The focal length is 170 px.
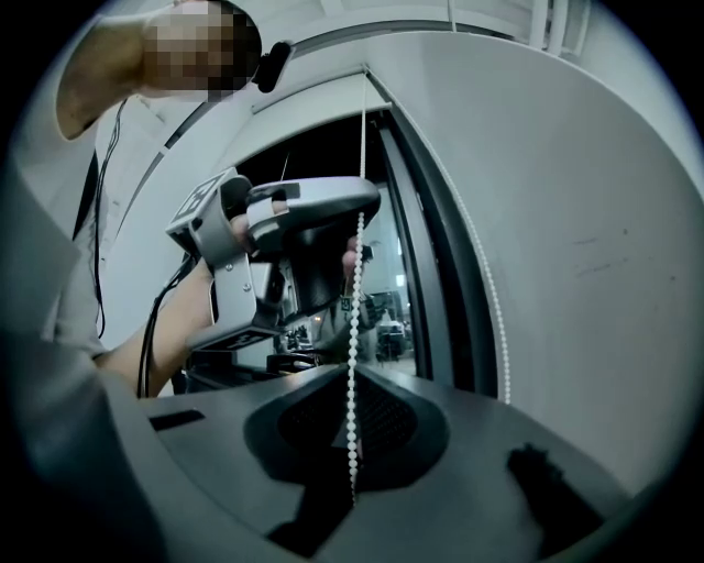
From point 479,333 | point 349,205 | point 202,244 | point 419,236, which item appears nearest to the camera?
point 202,244

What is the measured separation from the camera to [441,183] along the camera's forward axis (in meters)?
0.247

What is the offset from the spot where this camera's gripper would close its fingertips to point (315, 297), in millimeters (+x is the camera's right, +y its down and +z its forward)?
(-26, -40, 32)

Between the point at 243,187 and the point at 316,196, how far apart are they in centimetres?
5.9

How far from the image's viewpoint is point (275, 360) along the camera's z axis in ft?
1.049

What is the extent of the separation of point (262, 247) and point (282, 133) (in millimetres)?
601

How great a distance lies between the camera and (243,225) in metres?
0.106

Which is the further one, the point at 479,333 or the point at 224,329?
the point at 479,333

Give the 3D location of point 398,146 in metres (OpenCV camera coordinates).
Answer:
(0.114, -0.343, 0.345)

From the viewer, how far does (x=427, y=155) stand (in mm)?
271

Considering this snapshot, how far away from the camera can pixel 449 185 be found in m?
0.241

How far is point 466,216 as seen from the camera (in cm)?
21.3

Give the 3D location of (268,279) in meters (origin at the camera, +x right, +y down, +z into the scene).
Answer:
(-0.054, -0.001, 0.099)

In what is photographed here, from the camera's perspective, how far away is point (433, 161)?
0.264m

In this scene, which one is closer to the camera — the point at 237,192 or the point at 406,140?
the point at 237,192

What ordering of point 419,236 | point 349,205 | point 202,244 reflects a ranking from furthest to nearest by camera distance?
point 419,236
point 349,205
point 202,244

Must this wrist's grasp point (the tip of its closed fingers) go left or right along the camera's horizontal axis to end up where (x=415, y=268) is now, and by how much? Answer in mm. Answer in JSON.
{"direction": "right", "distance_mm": 112}

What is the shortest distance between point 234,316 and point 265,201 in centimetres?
8.3

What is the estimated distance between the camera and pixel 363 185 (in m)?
0.119

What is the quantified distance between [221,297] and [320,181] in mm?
106

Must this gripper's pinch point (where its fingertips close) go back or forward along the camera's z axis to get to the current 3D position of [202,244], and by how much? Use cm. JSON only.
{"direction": "back", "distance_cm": 2.4}

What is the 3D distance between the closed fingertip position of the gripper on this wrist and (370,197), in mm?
120

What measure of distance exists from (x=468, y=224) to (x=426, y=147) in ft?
0.685

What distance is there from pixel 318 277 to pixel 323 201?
64 millimetres

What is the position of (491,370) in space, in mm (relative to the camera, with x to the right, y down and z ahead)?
(177, 113, 162)

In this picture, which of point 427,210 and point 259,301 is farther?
point 427,210

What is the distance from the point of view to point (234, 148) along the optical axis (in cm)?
50.2
